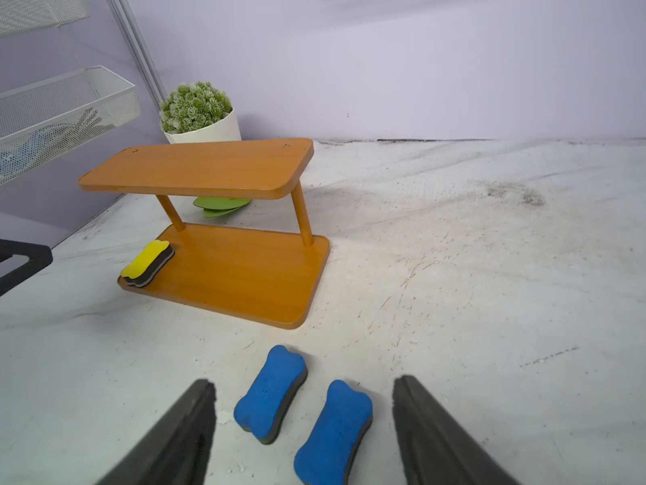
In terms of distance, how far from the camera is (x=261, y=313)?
0.31 m

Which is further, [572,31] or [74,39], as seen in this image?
[74,39]

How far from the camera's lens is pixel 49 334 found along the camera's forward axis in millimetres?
336

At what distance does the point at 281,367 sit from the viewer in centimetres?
24.9

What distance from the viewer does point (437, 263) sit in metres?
0.34

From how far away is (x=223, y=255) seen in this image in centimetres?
38.7

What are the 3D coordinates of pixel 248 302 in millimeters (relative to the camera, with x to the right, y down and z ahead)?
(-90, 66, 321)

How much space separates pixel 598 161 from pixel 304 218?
453mm

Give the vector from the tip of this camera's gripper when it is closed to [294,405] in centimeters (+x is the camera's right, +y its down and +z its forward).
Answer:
(-2.0, 8.7, 14.9)

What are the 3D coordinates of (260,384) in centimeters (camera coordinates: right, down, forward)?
(-5.7, 11.7, 24.0)

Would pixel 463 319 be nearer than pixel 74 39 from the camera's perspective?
Yes

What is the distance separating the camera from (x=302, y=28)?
1.675ft

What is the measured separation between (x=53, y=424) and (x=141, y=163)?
0.28 meters

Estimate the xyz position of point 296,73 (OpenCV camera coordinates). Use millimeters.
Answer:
(-59, -333, 566)

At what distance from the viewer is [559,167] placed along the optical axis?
0.44m

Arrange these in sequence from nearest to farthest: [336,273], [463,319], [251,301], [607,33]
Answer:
[463,319] < [251,301] < [336,273] < [607,33]

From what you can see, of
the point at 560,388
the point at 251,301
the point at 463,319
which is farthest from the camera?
the point at 251,301

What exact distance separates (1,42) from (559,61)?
0.94 metres

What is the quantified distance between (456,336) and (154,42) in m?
0.86

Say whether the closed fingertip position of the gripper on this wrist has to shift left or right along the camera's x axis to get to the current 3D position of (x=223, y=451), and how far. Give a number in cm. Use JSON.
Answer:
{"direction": "left", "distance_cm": 7.8}

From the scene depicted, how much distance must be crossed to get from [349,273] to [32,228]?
66.6cm

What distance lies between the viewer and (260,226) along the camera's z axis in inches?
17.29

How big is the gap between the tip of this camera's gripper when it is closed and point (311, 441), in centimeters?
14.2

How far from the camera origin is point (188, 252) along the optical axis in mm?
403

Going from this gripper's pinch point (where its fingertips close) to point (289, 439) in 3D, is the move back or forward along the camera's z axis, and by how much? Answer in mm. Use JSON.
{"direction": "forward", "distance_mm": 131}

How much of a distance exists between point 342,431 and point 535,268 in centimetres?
26.5

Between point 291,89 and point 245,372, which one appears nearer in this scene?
point 245,372
